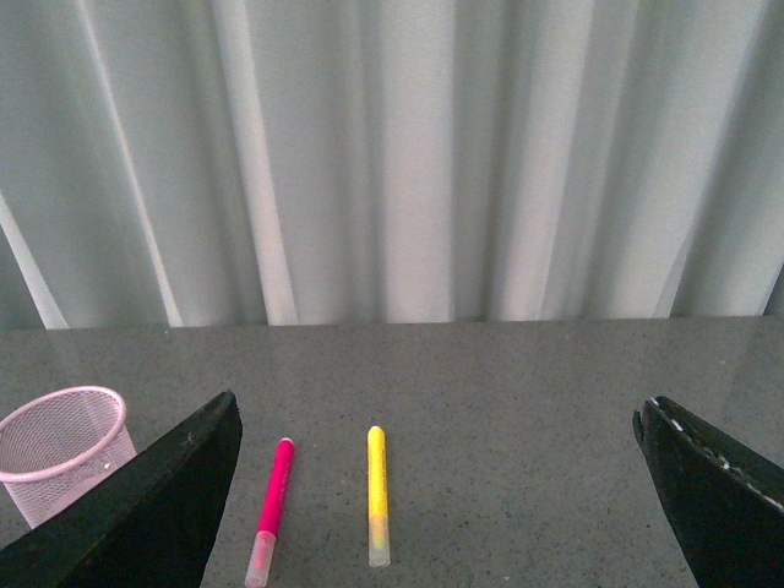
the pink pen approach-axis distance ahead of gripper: 16.9 cm.
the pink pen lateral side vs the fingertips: Left.
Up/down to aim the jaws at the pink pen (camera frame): Down.
